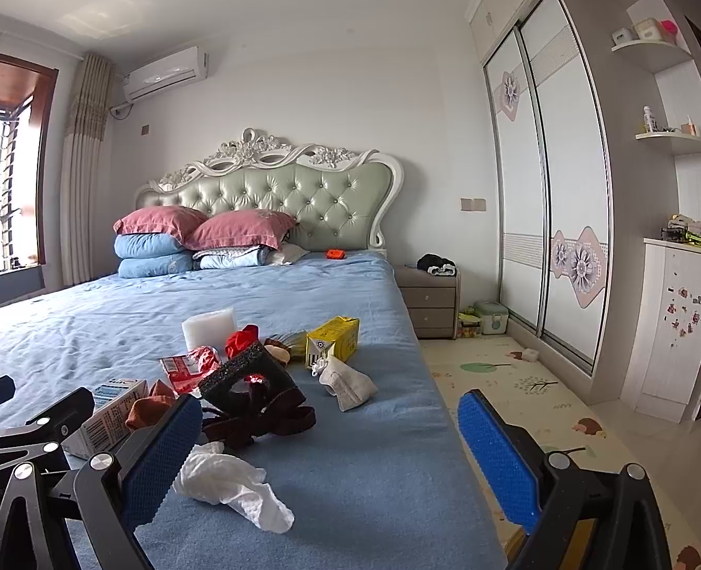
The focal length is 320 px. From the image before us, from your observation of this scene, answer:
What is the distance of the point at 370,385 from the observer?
0.338m

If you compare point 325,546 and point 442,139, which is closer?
point 325,546

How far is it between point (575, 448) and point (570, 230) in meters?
1.042

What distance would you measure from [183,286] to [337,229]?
1.206 m

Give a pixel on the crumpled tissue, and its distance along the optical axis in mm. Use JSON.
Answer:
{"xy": [232, 486], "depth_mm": 158}

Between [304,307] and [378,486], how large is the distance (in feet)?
1.906

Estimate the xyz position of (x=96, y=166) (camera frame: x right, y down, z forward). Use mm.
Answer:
(-2106, -1051, 1935)

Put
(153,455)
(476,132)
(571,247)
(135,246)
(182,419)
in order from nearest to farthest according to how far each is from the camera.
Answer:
(153,455), (182,419), (571,247), (135,246), (476,132)

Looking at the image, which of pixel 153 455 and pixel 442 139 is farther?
pixel 442 139

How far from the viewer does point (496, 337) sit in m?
1.951

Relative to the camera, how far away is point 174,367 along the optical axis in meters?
0.378

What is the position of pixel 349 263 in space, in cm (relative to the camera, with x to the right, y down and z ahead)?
(-0.6, -10.9, 162.2)

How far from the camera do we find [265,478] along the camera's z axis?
19.9 cm

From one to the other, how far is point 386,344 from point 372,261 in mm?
1138

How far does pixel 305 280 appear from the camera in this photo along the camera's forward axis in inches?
46.49

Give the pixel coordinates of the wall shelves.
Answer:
[677,135]

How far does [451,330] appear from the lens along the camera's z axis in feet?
6.410

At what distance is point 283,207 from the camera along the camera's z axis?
2.139 m

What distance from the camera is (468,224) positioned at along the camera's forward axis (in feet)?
7.226
